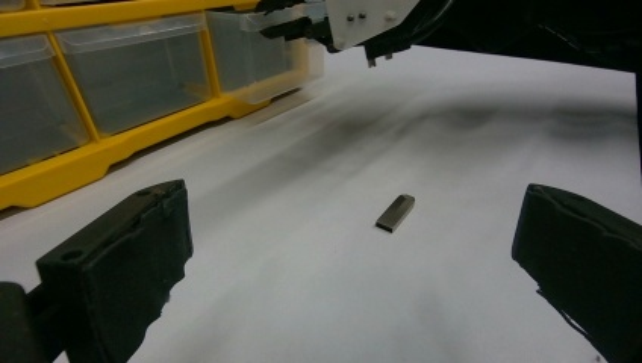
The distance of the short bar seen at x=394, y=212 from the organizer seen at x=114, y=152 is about twenty-three centimetres.
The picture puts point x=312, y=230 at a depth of twenty-one centimetres.
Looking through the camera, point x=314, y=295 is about seventeen centimetres away.
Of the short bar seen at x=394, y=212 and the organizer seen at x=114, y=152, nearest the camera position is the short bar.
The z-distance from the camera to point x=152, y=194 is eight centimetres.
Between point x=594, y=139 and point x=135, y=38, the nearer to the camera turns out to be point x=135, y=38.
